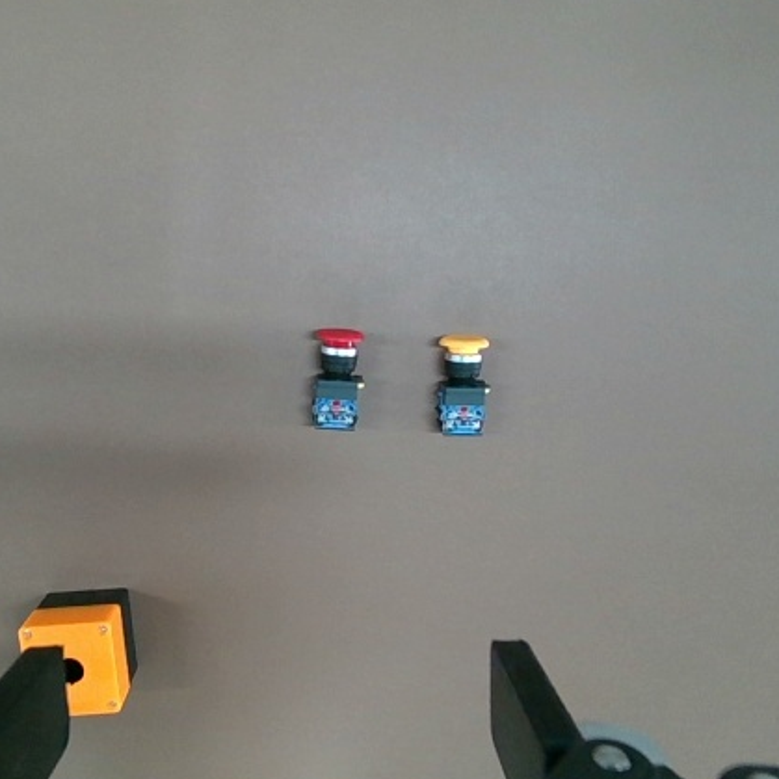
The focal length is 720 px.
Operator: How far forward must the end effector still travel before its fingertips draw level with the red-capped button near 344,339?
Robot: 0.400 m in the pointing direction.
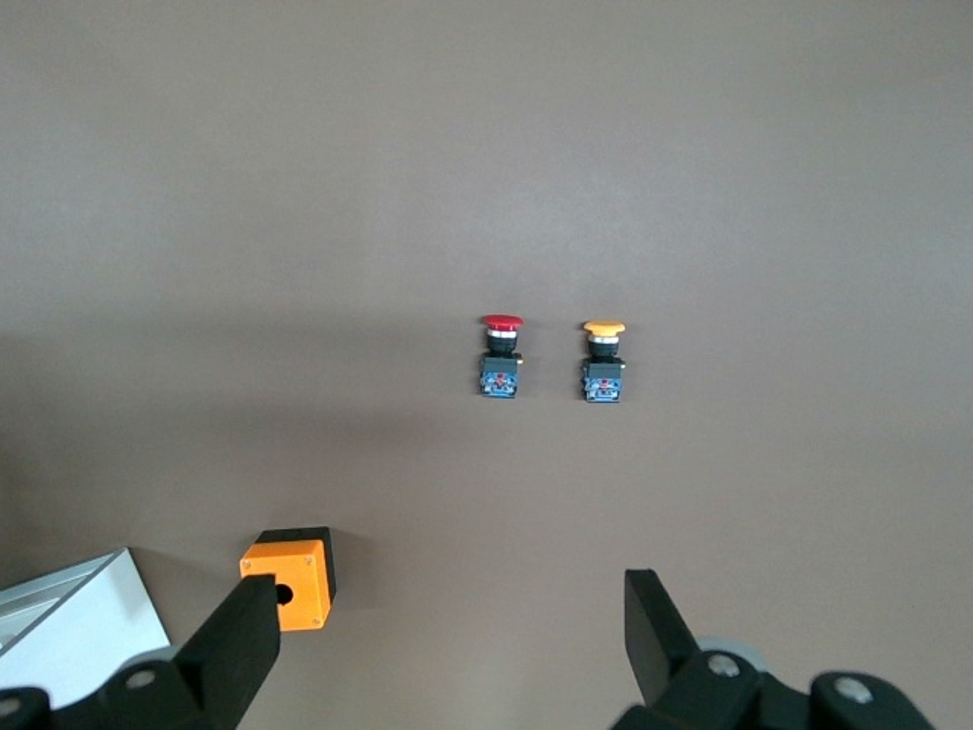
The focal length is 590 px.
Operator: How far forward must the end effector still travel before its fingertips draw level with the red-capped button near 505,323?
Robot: 0.401 m in the pointing direction.
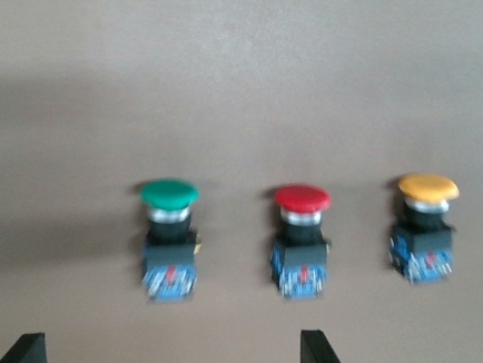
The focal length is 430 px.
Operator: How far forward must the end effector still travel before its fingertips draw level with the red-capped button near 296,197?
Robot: 0.139 m in the pointing direction.
